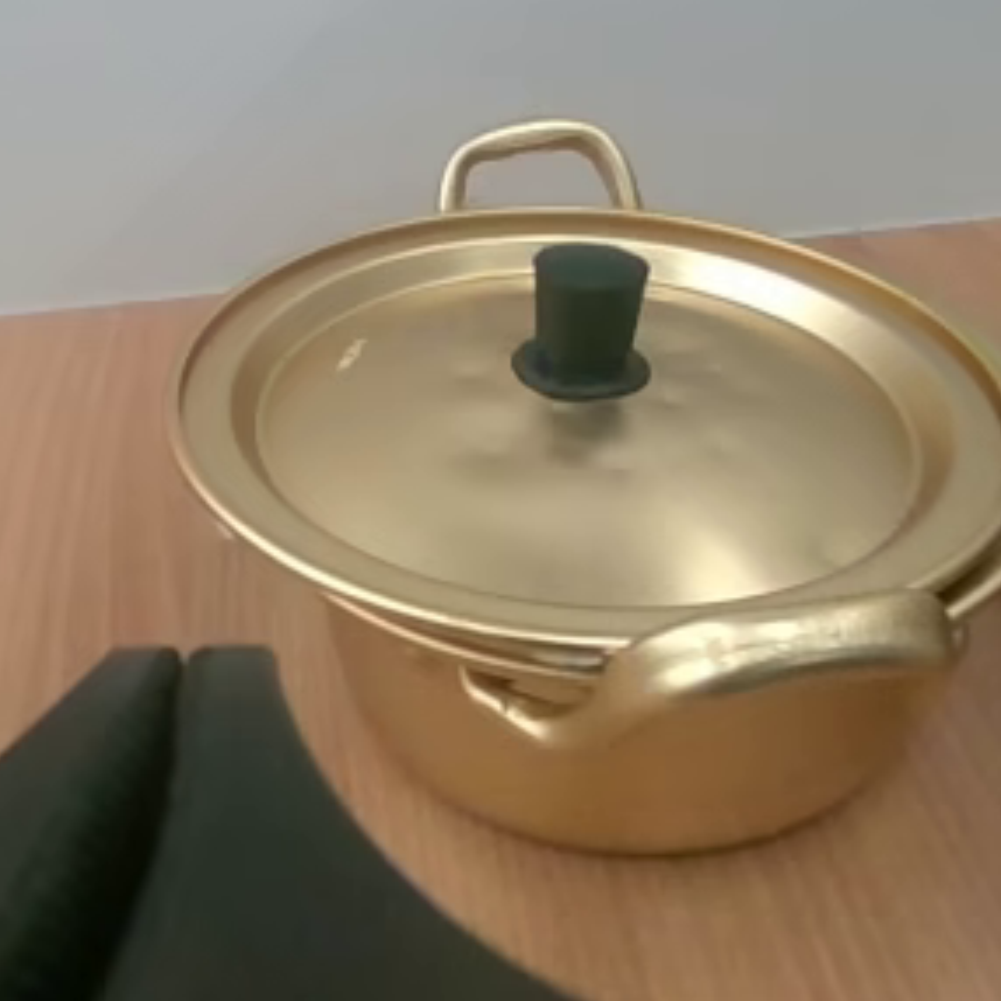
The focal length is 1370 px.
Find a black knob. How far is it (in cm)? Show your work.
Pixel: (589, 288)
Opposite edges: (581, 246), (581, 400)
Span in the image = 400 − 246 = 154 px
Real span ≈ 3.1 cm
Depth = focal length × real span ÷ span in the image = 1370 × 3.1 ÷ 154 = 27.6 cm
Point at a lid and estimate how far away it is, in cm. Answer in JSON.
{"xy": [544, 428], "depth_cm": 26.7}
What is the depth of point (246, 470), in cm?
25.8
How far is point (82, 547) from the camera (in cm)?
37.6
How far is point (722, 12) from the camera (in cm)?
45.2
